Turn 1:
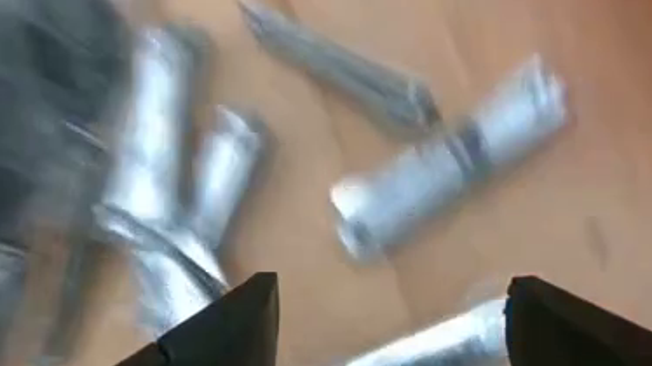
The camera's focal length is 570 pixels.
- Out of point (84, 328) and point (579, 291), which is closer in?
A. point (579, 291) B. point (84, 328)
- A
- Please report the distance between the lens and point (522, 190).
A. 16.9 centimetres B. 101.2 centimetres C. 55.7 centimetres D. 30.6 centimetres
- A
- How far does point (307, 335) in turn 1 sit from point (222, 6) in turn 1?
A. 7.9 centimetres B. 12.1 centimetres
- B
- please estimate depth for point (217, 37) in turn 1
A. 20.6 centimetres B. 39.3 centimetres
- A
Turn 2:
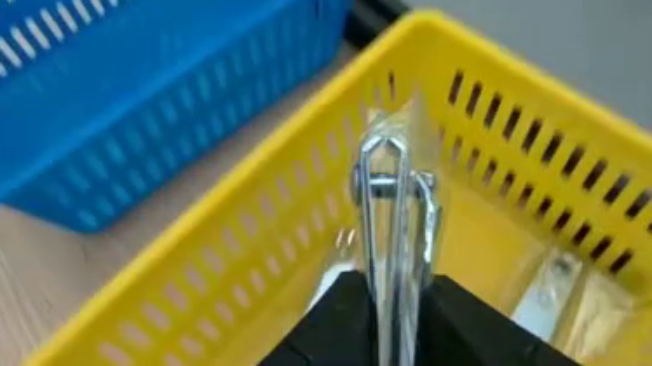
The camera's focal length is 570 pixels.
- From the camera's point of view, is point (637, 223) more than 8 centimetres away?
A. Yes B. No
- A
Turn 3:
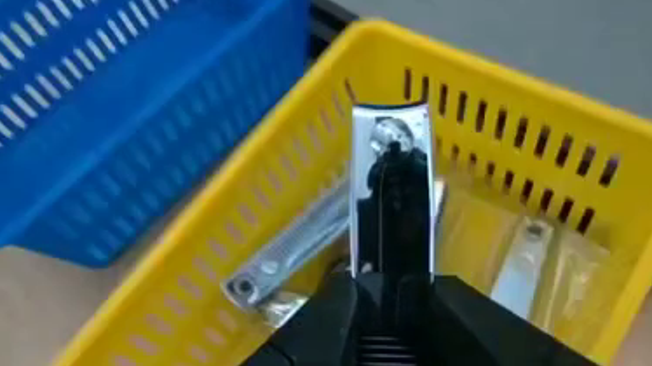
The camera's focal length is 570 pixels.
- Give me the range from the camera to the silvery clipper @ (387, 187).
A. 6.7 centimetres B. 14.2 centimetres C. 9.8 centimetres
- C
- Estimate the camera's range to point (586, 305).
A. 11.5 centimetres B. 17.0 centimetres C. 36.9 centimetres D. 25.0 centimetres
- B
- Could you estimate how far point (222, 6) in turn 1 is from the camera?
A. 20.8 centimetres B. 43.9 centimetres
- A
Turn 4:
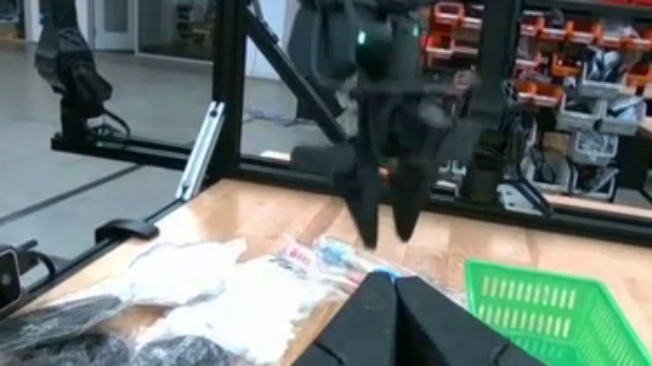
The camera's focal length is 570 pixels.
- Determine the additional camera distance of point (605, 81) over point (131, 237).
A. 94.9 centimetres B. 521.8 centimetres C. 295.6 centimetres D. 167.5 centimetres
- D
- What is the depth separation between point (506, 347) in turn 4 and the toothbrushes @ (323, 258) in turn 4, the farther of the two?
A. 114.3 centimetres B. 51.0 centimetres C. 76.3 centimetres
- B
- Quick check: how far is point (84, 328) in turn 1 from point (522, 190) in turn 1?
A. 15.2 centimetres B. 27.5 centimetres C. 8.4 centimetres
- A
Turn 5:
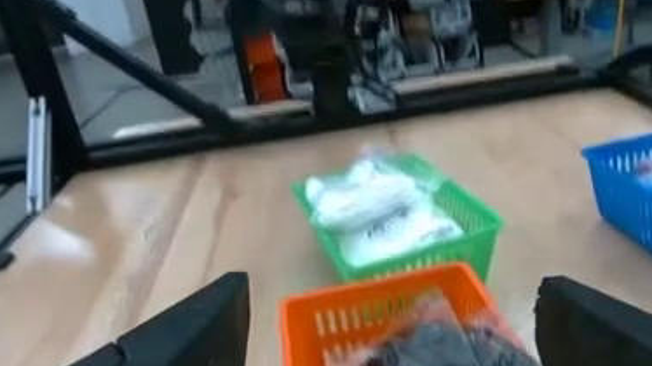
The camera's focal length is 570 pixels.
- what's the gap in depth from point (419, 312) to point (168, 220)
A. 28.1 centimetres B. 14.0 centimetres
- A
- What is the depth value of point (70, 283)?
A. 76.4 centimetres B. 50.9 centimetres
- B
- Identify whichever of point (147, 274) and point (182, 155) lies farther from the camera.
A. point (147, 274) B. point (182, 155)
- B
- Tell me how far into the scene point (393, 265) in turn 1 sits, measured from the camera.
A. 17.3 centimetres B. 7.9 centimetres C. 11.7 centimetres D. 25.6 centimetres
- A
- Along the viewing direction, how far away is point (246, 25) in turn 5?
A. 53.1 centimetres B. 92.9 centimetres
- A
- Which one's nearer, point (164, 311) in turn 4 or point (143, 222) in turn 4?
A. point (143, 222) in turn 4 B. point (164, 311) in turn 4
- B
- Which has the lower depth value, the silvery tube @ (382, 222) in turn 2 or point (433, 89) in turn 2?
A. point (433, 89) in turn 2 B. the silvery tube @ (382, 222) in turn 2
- B
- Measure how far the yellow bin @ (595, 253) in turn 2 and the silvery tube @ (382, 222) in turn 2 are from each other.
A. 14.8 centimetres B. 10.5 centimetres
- B
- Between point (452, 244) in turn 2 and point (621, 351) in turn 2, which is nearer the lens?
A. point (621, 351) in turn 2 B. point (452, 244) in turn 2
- A
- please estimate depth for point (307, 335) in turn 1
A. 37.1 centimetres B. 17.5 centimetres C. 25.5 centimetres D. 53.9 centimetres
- B
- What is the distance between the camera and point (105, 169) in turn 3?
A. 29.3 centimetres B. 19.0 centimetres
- B
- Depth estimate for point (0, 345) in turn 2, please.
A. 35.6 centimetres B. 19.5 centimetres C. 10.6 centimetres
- B
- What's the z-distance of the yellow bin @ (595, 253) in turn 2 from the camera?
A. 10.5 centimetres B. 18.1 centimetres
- B
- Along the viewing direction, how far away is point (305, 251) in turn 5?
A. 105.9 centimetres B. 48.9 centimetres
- B
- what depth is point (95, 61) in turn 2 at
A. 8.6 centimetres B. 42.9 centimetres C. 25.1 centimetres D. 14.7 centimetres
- C
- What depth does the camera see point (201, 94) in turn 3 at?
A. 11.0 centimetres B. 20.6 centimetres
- B
